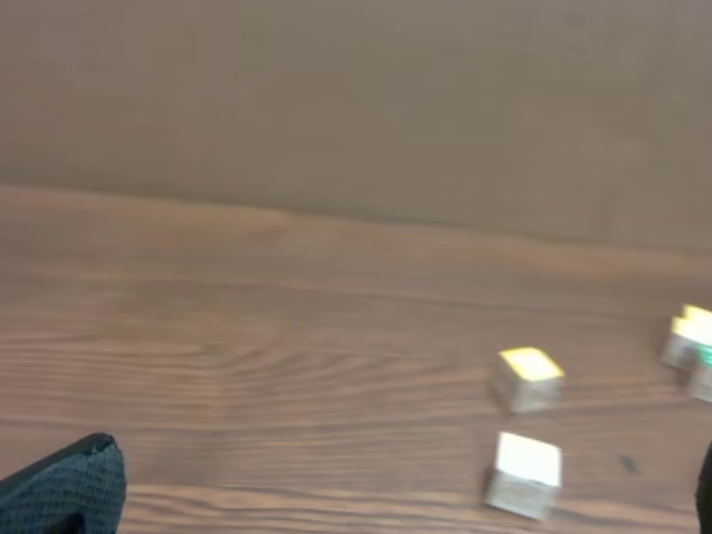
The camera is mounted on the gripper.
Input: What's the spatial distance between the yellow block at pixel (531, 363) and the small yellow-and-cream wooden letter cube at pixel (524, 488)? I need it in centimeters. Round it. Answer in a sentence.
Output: From the yellow block at pixel (531, 363) to the small yellow-and-cream wooden letter cube at pixel (524, 488) it is 10 centimeters.
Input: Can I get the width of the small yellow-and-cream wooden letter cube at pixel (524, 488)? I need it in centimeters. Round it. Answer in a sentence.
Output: The small yellow-and-cream wooden letter cube at pixel (524, 488) has a width of 3 centimeters.
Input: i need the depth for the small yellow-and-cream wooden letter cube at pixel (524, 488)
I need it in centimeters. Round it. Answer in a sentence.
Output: From the viewpoint of this photo, the small yellow-and-cream wooden letter cube at pixel (524, 488) is 29 centimeters away.
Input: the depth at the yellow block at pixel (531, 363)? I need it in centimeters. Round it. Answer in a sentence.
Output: Seen from the camera, the yellow block at pixel (531, 363) lies at a depth of 38 centimeters.
